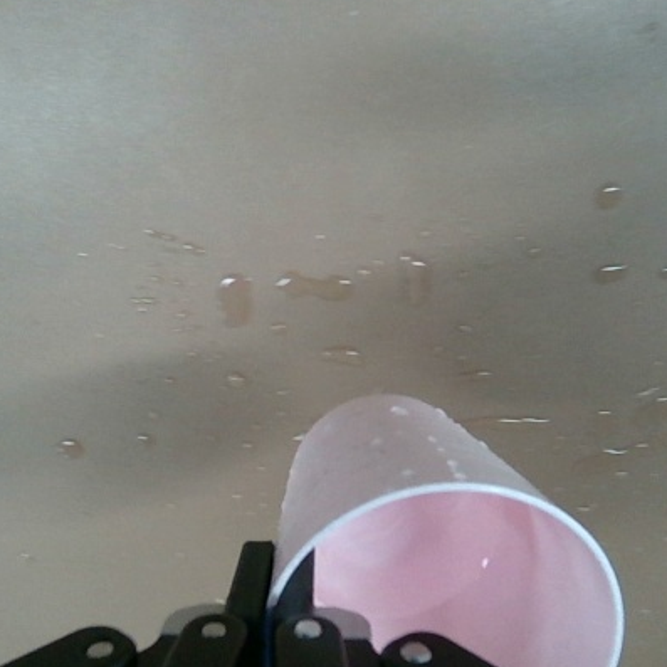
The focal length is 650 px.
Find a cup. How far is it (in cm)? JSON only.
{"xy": [434, 540], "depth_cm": 21.2}
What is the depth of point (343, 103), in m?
0.273
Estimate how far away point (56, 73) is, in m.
0.264
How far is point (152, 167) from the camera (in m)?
0.279
